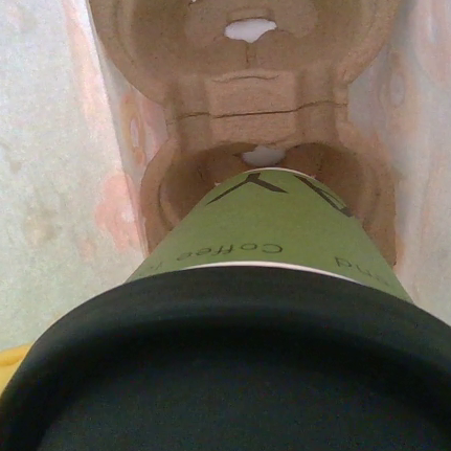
Question: Reading the photo as a north-up map, which of the takeout coffee at (268, 228) or the black lid at (257, 371) would you reach first when walking in from its southern edge? Return JSON.
Answer: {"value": "the black lid"}

Question: If the takeout coffee at (268, 228) were picked up and set down right beside the black lid at (257, 371), would it have moved mostly toward the camera or away from the camera? Return JSON.
Answer: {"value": "toward the camera"}

Question: With +z pointing forward from the camera, does the black lid at (257, 371) have the lesser z coordinate compared with the takeout coffee at (268, 228)? Return JSON.
Answer: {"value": "yes"}

